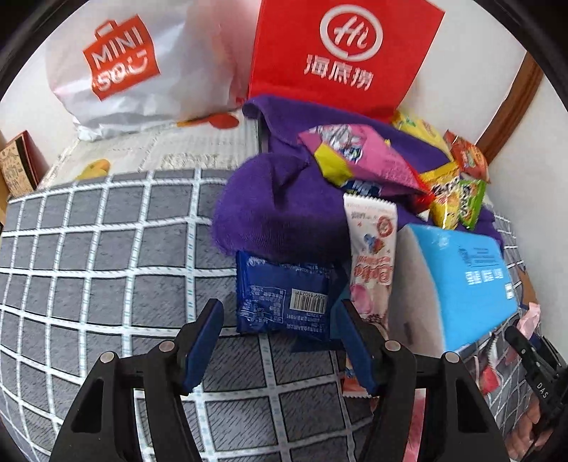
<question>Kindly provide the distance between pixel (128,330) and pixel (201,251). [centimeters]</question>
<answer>7.3 cm</answer>
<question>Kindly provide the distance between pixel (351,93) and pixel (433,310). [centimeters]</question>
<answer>28.5 cm</answer>
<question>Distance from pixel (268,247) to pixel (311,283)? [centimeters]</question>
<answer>3.5 cm</answer>
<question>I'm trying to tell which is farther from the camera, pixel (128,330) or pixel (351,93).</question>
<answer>pixel (351,93)</answer>
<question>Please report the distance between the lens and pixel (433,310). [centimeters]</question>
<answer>9.5 cm</answer>
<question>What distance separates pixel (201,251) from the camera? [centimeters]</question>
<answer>14.0 cm</answer>
